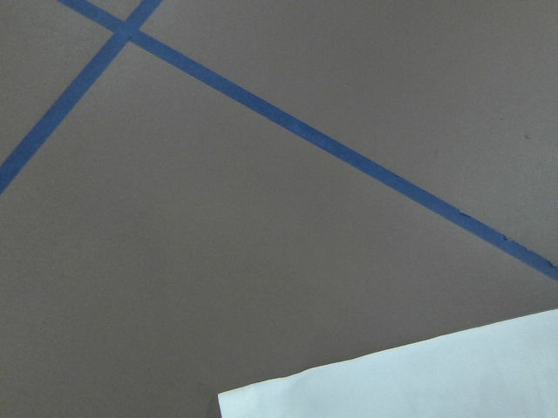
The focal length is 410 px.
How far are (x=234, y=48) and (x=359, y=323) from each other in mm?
184

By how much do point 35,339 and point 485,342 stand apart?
0.768 feet

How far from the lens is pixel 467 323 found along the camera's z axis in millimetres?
230

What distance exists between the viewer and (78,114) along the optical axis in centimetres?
23.0

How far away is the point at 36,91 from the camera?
0.230 m

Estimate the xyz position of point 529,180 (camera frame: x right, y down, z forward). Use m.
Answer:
(0.164, -0.020, 0.265)

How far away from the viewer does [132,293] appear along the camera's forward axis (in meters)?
0.208

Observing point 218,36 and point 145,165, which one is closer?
point 145,165

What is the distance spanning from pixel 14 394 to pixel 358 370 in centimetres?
16.6

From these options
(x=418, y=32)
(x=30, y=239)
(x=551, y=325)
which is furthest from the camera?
(x=418, y=32)

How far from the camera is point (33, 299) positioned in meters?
0.200

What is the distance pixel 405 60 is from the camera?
0.277m

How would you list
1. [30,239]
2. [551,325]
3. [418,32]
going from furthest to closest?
[418,32] → [551,325] → [30,239]

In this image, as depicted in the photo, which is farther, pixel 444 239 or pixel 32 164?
pixel 444 239

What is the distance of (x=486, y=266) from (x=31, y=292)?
250 mm

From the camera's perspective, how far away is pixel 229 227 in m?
0.225

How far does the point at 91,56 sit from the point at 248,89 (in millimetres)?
94

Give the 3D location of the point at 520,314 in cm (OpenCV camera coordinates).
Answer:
(14.1, 6.1, 23.6)

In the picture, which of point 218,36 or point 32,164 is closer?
point 32,164

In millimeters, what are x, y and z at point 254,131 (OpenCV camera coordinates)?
(-15, -48, 244)

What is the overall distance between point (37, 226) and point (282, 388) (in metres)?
0.150

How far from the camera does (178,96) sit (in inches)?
9.56

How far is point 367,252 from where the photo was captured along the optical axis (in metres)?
0.234
